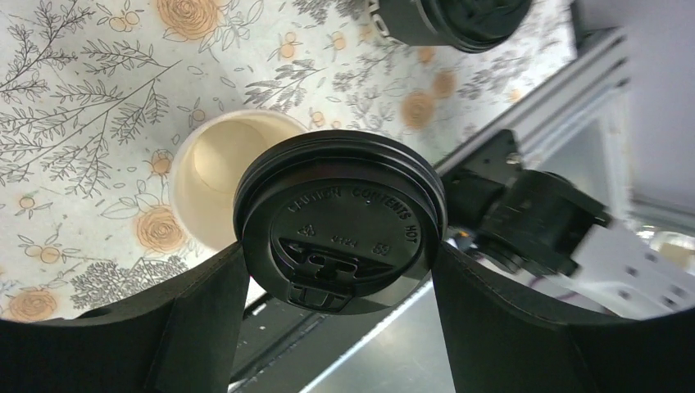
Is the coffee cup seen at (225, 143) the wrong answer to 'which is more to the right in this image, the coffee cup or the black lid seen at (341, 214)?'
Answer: Yes
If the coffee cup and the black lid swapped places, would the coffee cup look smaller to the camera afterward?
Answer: No
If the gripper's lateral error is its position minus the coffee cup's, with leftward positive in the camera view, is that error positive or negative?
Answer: Negative
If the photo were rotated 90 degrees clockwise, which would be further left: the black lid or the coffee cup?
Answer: The black lid
